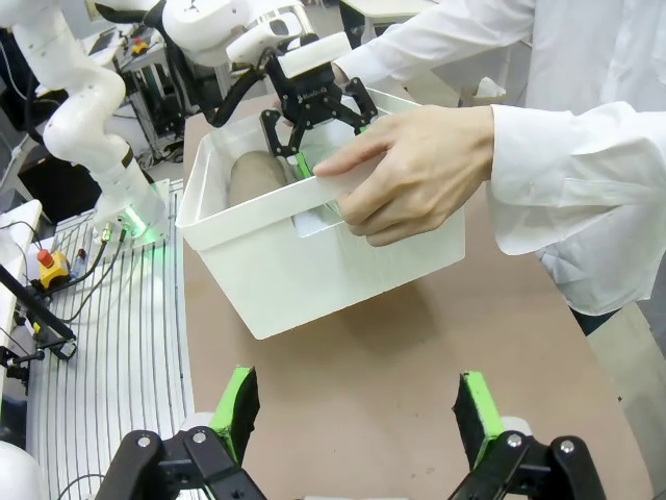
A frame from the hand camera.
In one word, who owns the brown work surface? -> Unknown
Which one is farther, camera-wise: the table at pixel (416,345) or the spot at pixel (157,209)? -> That would be the spot at pixel (157,209).
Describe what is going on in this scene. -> A person in a white top is holding a white plastic bin over a brown surface while a black gripper on a white robot arm reaches into it. Another gripper with green-tipped fingers is open in the foreground. Cables and other equipment can be seen in the background.
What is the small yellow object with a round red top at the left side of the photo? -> It looks like an emergency stop button.
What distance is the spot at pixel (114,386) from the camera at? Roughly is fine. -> Maybe 652 mm.
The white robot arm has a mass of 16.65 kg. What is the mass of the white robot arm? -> The white robot arm has a mass of 16.65 kg.
